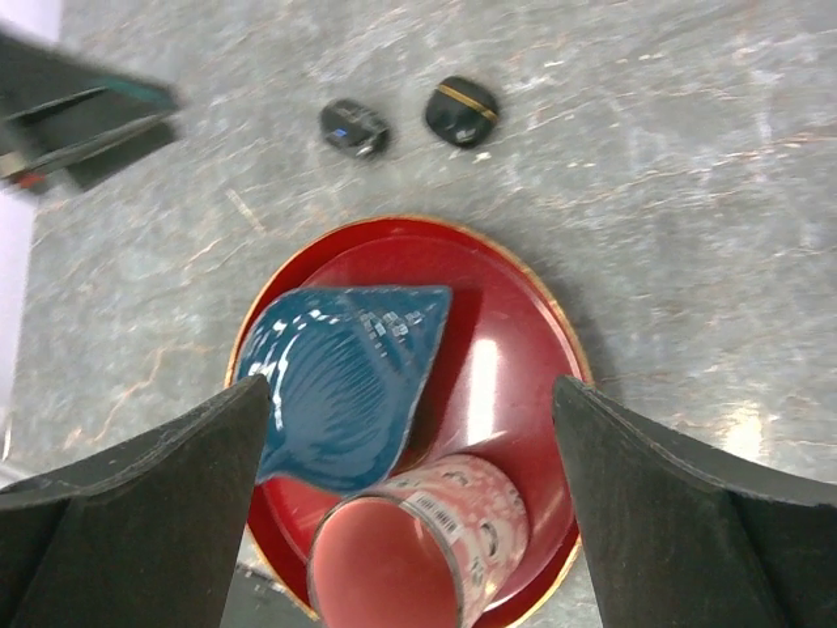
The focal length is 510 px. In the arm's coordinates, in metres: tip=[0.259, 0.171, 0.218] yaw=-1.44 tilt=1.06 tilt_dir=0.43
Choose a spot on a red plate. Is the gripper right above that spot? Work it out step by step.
Red plate: pixel (510, 340)
Where the gripper would land: (562, 380)
Offset right in the picture: about -0.033 m
Offset up in the picture: about 0.027 m
Picture right, in the arm's axes = (cos(yaw), sin(yaw)) = (cos(-1.44), sin(-1.44)) = (0.130, -0.991)
Picture up, in the arm's axes = (-sin(yaw), cos(yaw)) = (0.991, 0.130)
Move = offset right * picture right + offset up * picture up = -0.033 * (0.130, -0.991) + 0.027 * (0.991, 0.130) = (0.022, 0.036) m
New position = tip + move = (0.259, 0.171) + (0.022, 0.036) = (0.281, 0.207) m
Length of the move = sqrt(0.022^2 + 0.036^2) = 0.042 m
Lined up (within 0.02 m)? 0.042 >= 0.02, so no
